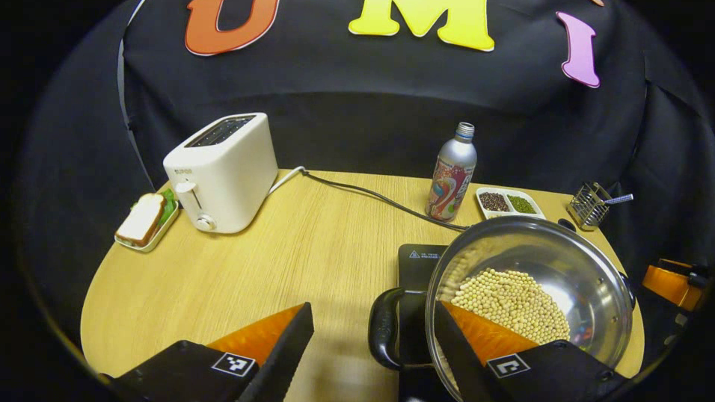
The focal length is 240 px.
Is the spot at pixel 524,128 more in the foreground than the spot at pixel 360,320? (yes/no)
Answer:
no
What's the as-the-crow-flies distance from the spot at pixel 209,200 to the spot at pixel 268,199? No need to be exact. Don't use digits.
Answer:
seven inches
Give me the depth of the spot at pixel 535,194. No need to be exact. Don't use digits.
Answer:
twenty-one inches
